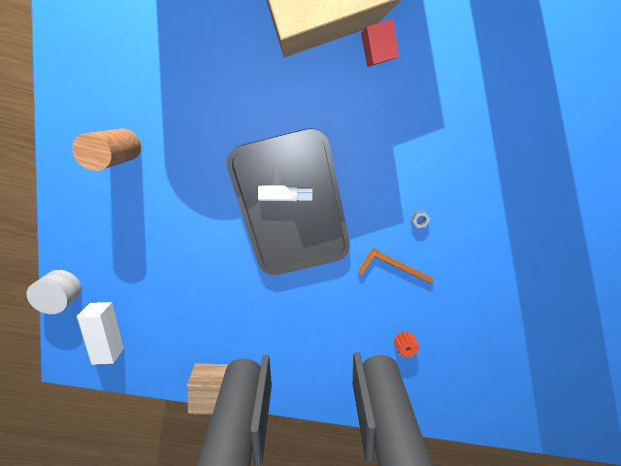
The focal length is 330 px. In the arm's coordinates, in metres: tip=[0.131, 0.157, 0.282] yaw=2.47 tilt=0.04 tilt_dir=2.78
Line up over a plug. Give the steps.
Plug: pixel (283, 193)
Spot straight below the gripper: (297, 174)
Gap right in the picture: about -0.015 m
Gap up in the picture: about -0.015 m
Picture right, in the arm's axes = (cos(yaw), sin(yaw)) = (cos(2.47), sin(2.47)) = (-0.783, 0.622)
Picture up, in the arm's axes = (-sin(yaw), cos(yaw)) = (-0.622, -0.783)
Move = gap right * picture right + gap up * picture up = -0.015 * (-0.783, 0.622) + (-0.015) * (-0.622, -0.783) = (0.021, 0.002) m
Target = tip + move = (0.131, 0.157) + (0.021, 0.002) = (0.152, 0.159) m
Length of the move = sqrt(0.021^2 + 0.002^2) = 0.021 m
Lined up before moving (within 0.02 m)? 0.021 >= 0.02, so no
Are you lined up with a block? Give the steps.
Block: pixel (379, 43)
Spot straight below the gripper: (297, 174)
Gap right in the picture: about 0.071 m
Gap up in the picture: about 0.111 m
Picture right, in the arm's axes = (cos(yaw), sin(yaw)) = (cos(2.47), sin(2.47)) = (-0.783, 0.622)
Picture up, in the arm's axes = (-sin(yaw), cos(yaw)) = (-0.622, -0.783)
Move = gap right * picture right + gap up * picture up = 0.071 * (-0.783, 0.622) + 0.111 * (-0.622, -0.783) = (-0.125, -0.043) m
Target = tip + move = (0.131, 0.157) + (-0.125, -0.043) = (0.006, 0.114) m
Length of the move = sqrt((-0.125)^2 + (-0.043)^2) = 0.132 m
Lined up (within 0.02 m)? 0.132 >= 0.02, so no
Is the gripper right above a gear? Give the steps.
Gear: pixel (406, 344)
Spot straight below the gripper: (297, 174)
Gap right in the picture: about 0.122 m
Gap up in the picture: about -0.202 m
Picture right, in the arm's axes = (cos(yaw), sin(yaw)) = (cos(2.47), sin(2.47)) = (-0.783, 0.622)
Picture up, in the arm's axes = (-sin(yaw), cos(yaw)) = (-0.622, -0.783)
Move = gap right * picture right + gap up * picture up = 0.122 * (-0.783, 0.622) + (-0.202) * (-0.622, -0.783) = (0.030, 0.234) m
Target = tip + move = (0.131, 0.157) + (0.030, 0.234) = (0.161, 0.391) m
Length of the move = sqrt(0.030^2 + 0.234^2) = 0.236 m
Lined up (within 0.02 m)? 0.236 >= 0.02, so no
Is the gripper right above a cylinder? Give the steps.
Cylinder: pixel (106, 149)
Spot straight below the gripper: (297, 174)
Gap right in the picture: about -0.151 m
Gap up in the picture: about 0.036 m
Picture right, in the arm's axes = (cos(yaw), sin(yaw)) = (cos(2.47), sin(2.47)) = (-0.783, 0.622)
Picture up, in the arm's axes = (-sin(yaw), cos(yaw)) = (-0.622, -0.783)
Move = gap right * picture right + gap up * picture up = -0.151 * (-0.783, 0.622) + 0.036 * (-0.622, -0.783) = (0.096, -0.122) m
Target = tip + move = (0.131, 0.157) + (0.096, -0.122) = (0.227, 0.035) m
Length of the move = sqrt(0.096^2 + (-0.122)^2) = 0.155 m
Lined up (within 0.02 m)? 0.155 >= 0.02, so no
